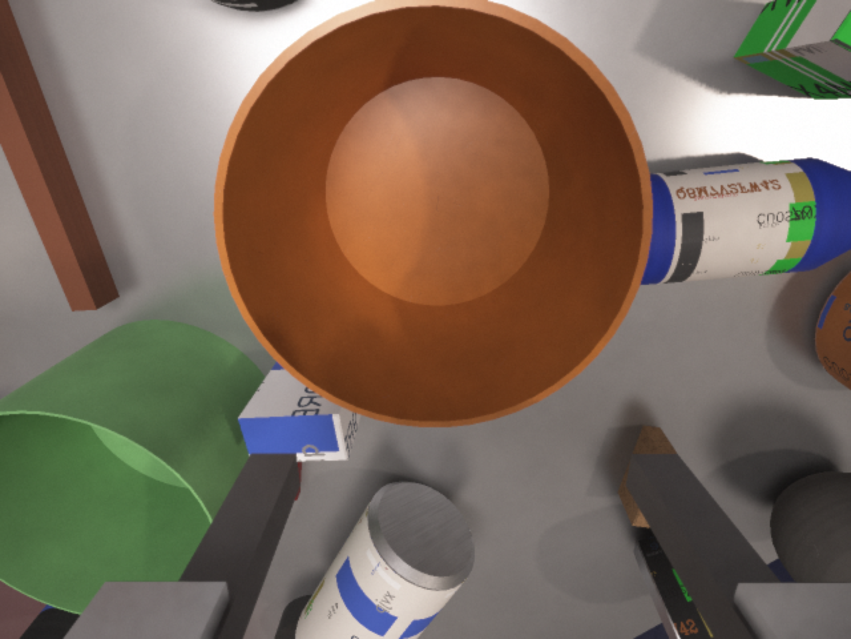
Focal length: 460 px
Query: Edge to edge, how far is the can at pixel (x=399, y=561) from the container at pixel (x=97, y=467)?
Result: ~5.8 centimetres
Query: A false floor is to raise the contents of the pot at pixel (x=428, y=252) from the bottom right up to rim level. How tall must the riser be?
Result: ~7.8 centimetres
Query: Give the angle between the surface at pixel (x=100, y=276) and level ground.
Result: ~90 degrees
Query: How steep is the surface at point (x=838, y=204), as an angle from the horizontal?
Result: ~23 degrees
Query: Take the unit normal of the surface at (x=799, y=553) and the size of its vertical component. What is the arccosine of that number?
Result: ~77 degrees
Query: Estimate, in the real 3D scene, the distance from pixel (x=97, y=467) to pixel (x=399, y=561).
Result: ~18.9 centimetres
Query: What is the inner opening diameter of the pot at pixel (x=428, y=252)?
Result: ~12.2 centimetres
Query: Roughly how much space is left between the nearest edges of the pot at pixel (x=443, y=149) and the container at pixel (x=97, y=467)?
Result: ~7.0 centimetres
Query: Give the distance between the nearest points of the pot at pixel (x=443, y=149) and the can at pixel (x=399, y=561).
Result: ~9.9 centimetres
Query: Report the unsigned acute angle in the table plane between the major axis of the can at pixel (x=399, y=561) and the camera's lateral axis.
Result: ~63 degrees
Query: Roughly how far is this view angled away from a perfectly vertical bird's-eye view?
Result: ~25 degrees
